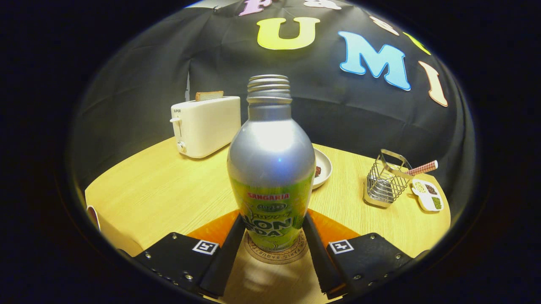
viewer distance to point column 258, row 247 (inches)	5.2
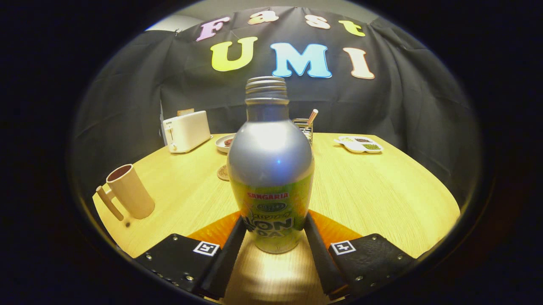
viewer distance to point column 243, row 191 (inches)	3.4
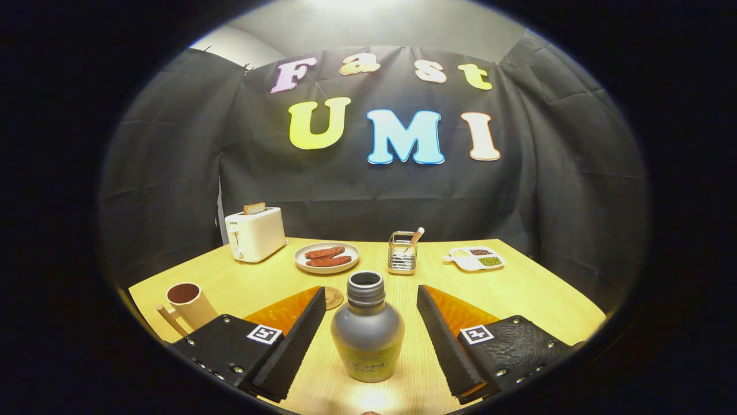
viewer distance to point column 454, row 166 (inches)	29.3
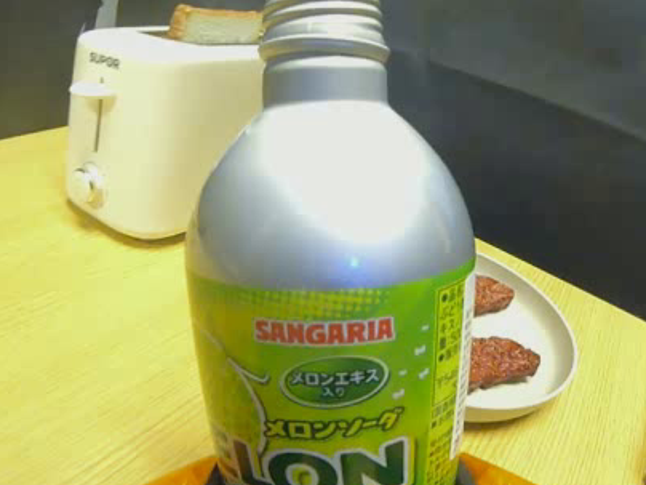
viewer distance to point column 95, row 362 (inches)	11.3
